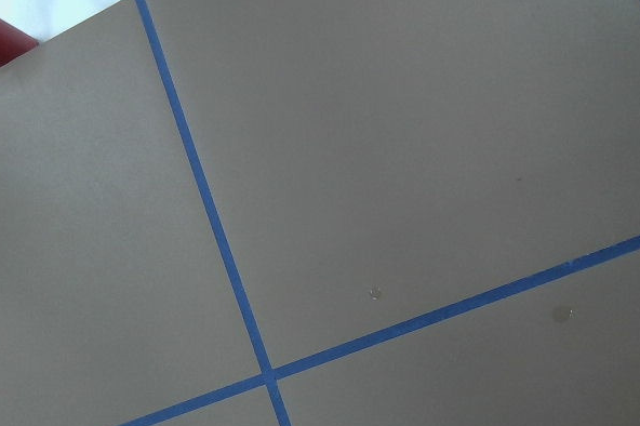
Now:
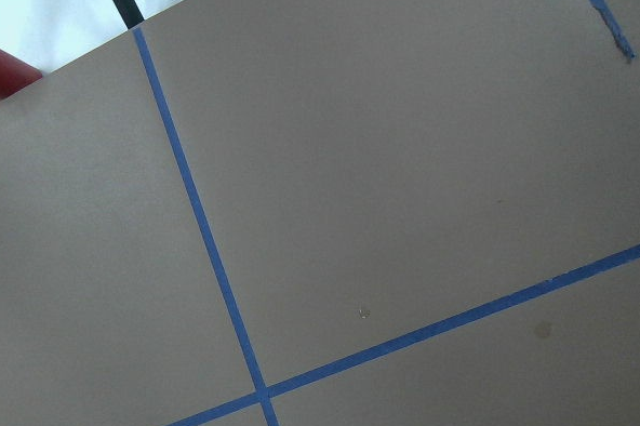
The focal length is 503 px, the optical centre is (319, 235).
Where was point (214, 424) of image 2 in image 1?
[218, 406]
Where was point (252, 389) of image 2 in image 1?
[258, 371]
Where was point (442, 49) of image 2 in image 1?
[462, 18]
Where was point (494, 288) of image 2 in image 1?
[511, 270]
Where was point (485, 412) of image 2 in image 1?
[500, 397]
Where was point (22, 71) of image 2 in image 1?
[17, 39]
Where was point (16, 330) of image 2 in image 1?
[13, 307]
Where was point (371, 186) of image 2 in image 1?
[384, 162]
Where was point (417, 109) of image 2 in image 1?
[434, 82]
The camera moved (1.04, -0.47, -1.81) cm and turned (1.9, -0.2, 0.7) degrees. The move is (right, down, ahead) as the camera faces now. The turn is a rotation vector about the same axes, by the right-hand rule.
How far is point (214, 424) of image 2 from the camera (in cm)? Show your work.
In image 1: (218, 406)
Lens distortion: small
Corrected for the turn = (218, 406) rotated by (-1.9, 0.2, -0.7) degrees = (221, 426)
Shift in x = 221 - 214 = 7 px, too small to triangulate
Estimated depth ≈ 46.7 cm
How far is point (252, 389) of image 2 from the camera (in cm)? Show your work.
In image 1: (258, 371)
Lens distortion: small
Corrected for the turn = (258, 371) rotated by (-1.9, 0.2, -0.7) degrees = (261, 390)
Shift in x = 261 - 252 = 9 px, too small to triangulate
Estimated depth ≈ 46.2 cm
